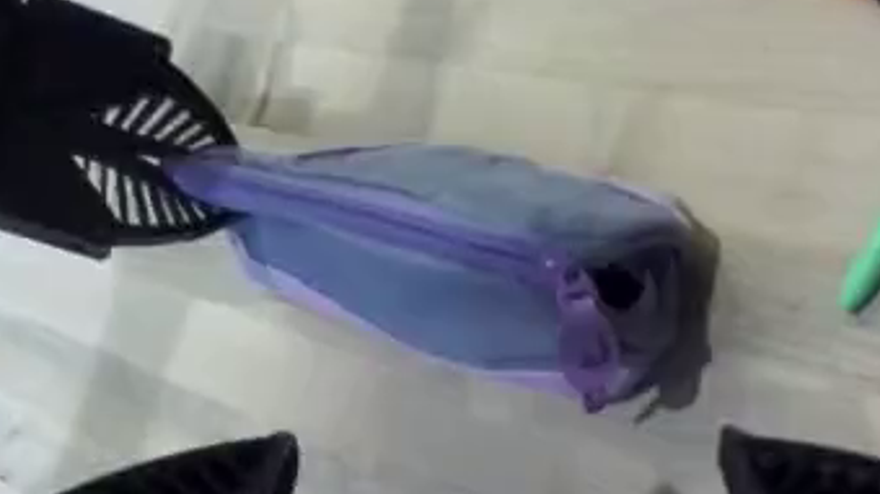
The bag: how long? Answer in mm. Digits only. 191
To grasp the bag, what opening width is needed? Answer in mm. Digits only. 74
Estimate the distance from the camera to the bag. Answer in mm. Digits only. 288
